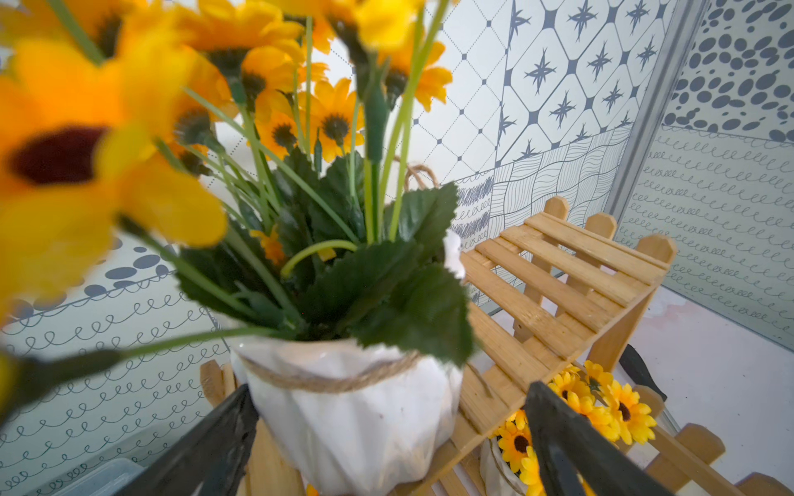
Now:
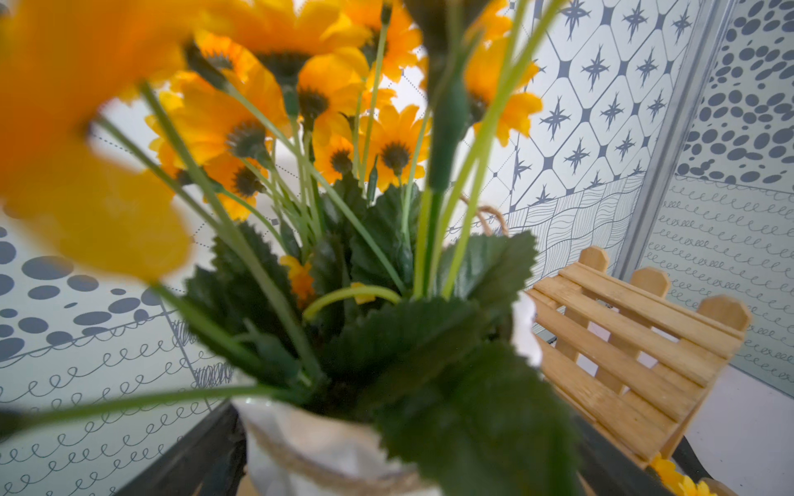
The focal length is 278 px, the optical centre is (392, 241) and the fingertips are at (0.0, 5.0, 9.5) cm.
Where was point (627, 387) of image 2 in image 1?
[562, 310]
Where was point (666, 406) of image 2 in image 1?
[590, 321]
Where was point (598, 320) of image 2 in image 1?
[551, 261]
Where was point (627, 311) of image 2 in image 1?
[579, 252]
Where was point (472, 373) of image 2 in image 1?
[416, 289]
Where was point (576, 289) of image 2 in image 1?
[537, 235]
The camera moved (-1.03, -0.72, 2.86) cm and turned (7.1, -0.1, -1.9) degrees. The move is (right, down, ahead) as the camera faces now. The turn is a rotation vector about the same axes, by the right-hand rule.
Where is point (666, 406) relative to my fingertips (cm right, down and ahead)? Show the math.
Match in image 1: (590, 321)
Lens distortion: small
Corrected for the turn = (590, 321) rotated by (-7.1, 0.1, 1.9) degrees = (597, 367)
Shift in x = 597 - 666 = -69 px
Pixels from centre = 597 - 392 = 205 px
Depth = (focal length × move right - pixels from centre × move ahead) / shift = (278 × (-1.03) - 205 × 2.86) / (-69) = (-286.34 - 586.3) / (-69) = -872.64 / (-69) = 12.6 cm
Right of the camera ≈ 12.5 cm
Down from the camera ≈ 7.0 cm
Offset = (right, down, depth) - fingertips = (12.5, 7.0, 12.6) - (0.0, 5.0, 9.5) = (12.5, 2.0, 3.1) cm
Would the fingertips close on that exact spot? no
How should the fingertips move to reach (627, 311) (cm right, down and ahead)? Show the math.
Match in image 1: (579, 252)
Lens distortion: small
Corrected for the turn = (579, 252) rotated by (-7.1, 0.1, 1.9) degrees = (581, 293)
Shift in x = 581 - 627 = -46 px
Pixels from centre = 581 - 392 = 189 px
Depth = (focal length × move right - pixels from centre × move ahead) / shift = (278 × (-1.03) - 189 × 2.86) / (-46) = (-286.34 - 540.54) / (-46) = -826.88 / (-46) = 18.0 cm
Right of the camera ≈ 15.3 cm
Down from the camera ≈ 4.2 cm
Offset = (right, down, depth) - fingertips = (15.3, 4.2, 18.0) - (0.0, 5.0, 9.5) = (15.3, -0.8, 8.5) cm
Would the fingertips close on that exact spot? no
